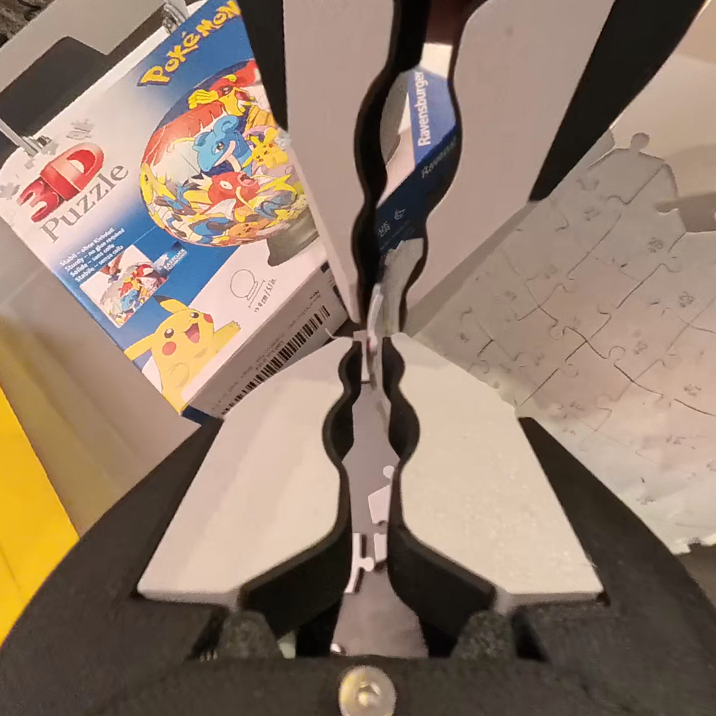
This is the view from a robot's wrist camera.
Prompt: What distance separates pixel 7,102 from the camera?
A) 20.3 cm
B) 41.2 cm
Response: B

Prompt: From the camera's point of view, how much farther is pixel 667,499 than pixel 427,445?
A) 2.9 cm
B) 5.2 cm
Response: B

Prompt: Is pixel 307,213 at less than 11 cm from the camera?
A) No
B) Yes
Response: A

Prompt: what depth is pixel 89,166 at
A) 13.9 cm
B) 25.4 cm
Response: B

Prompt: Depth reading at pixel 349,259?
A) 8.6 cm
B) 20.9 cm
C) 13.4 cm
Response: C

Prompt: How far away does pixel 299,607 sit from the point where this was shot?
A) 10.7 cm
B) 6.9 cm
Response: B

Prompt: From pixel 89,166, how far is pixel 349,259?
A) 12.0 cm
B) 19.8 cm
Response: B

